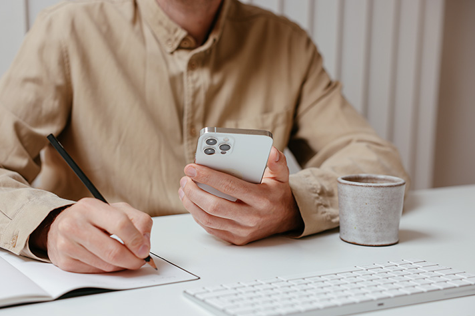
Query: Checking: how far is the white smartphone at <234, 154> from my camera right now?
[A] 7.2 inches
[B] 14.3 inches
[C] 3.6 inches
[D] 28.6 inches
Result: D
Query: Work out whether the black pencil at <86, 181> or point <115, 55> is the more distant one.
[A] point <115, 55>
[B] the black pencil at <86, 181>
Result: A
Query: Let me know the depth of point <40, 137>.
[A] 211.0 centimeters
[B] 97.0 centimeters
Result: B
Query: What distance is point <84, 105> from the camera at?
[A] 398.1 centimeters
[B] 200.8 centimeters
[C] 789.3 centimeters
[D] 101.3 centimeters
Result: D
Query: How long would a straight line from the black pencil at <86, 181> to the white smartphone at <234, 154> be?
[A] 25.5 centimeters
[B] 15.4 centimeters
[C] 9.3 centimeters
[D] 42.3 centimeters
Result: B
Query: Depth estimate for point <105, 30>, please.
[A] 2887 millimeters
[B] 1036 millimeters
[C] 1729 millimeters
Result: B
